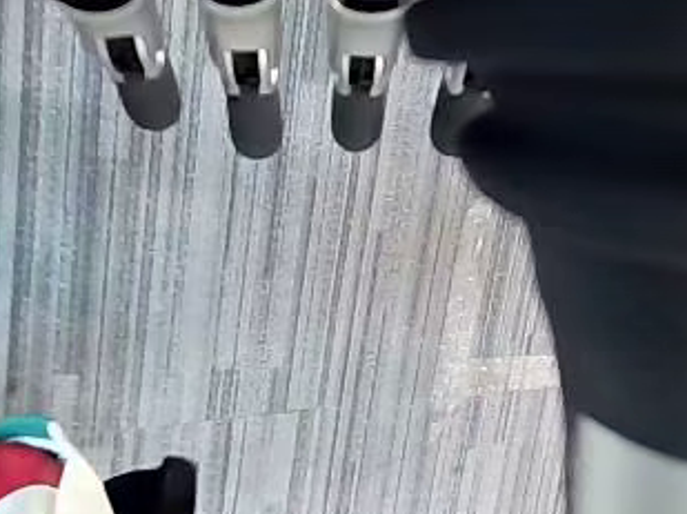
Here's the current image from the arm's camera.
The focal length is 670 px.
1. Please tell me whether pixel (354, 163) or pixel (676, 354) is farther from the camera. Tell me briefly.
It would be pixel (354, 163).
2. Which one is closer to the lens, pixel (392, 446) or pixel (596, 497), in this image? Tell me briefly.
Pixel (596, 497) is closer.
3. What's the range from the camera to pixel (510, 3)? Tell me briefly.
Looks like 5.9 cm.
